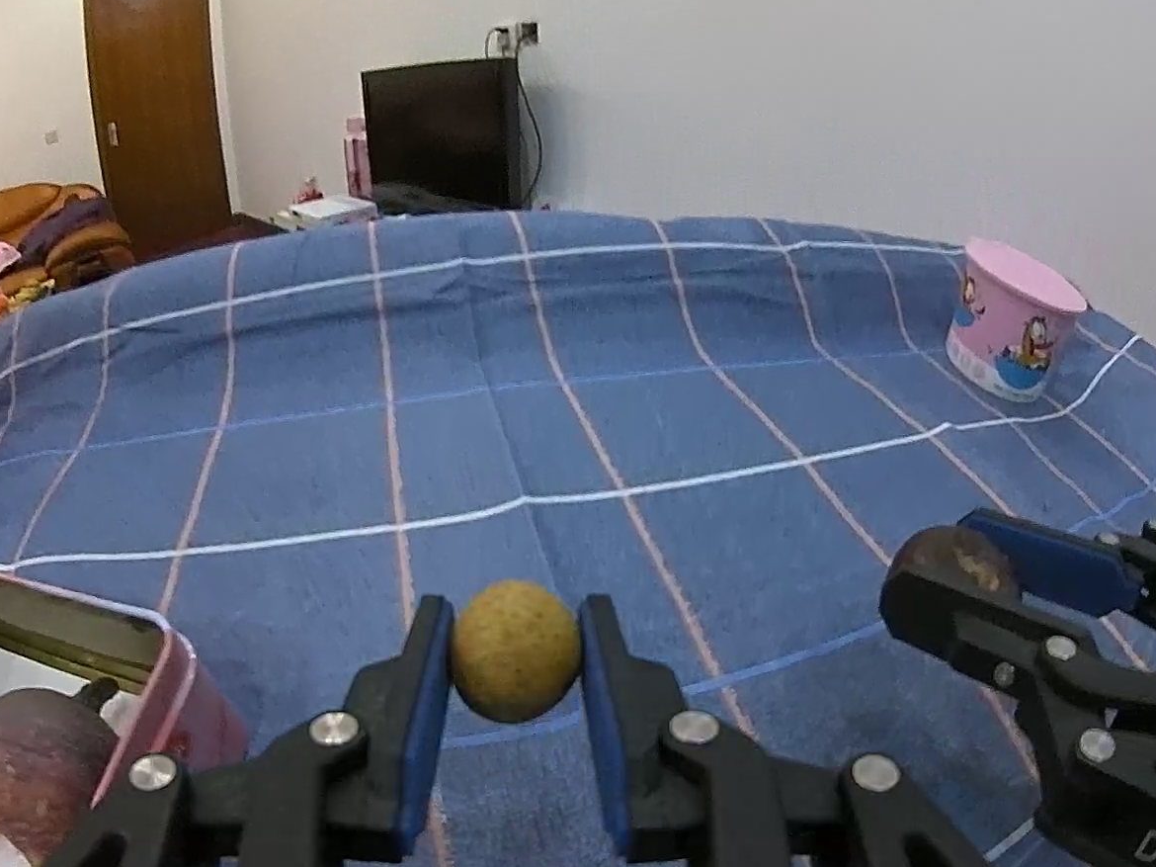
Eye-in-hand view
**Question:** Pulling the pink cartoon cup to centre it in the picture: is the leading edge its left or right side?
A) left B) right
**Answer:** A

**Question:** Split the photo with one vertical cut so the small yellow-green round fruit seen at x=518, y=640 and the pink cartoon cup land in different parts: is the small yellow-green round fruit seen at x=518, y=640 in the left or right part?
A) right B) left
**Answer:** B

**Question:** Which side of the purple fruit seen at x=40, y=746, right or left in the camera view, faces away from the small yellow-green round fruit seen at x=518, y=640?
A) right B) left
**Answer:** B

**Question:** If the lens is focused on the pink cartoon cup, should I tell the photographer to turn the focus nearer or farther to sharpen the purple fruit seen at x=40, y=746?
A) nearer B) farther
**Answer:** A

